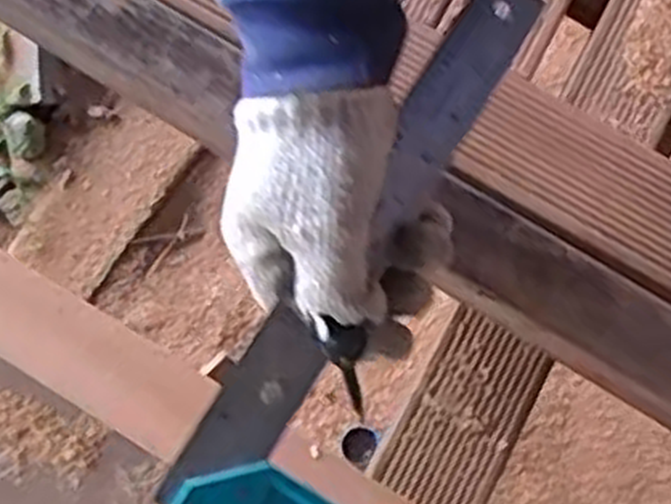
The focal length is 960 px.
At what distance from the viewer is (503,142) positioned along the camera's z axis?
551 mm

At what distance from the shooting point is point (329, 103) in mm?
419

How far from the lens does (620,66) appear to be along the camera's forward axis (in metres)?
0.616

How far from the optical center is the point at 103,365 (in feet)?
1.648

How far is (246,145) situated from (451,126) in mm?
104

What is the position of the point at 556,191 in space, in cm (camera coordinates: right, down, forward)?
(12.7, -3.5, 55.0)

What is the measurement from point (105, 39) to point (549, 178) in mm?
264

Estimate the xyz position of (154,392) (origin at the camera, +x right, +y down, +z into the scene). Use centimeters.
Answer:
(-9.1, 7.0, 49.3)

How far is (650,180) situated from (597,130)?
4.2 cm

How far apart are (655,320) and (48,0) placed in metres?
0.382

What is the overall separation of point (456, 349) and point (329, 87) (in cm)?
22.2

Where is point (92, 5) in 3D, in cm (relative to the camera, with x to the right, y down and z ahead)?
(-13.7, -13.9, 53.5)

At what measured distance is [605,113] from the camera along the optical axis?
611 millimetres

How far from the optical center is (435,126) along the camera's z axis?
470 millimetres

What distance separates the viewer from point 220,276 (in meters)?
1.542

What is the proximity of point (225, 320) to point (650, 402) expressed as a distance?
1.052 metres

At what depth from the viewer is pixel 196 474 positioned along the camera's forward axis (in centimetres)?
43.9

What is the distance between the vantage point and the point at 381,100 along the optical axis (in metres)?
0.446
